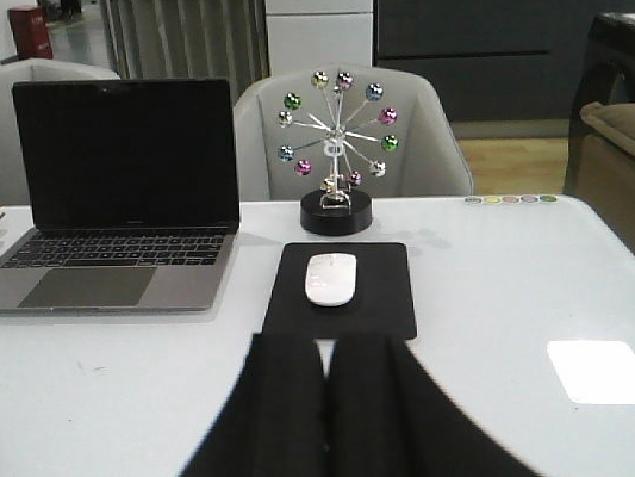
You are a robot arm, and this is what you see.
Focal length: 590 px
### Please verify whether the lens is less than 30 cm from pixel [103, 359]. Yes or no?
No.

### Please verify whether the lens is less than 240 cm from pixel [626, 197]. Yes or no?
Yes.

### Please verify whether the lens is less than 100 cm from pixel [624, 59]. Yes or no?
No.

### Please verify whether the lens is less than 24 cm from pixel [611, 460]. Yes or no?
No.

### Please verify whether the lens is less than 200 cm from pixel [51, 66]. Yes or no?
Yes.

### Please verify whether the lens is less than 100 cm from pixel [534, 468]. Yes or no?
Yes.

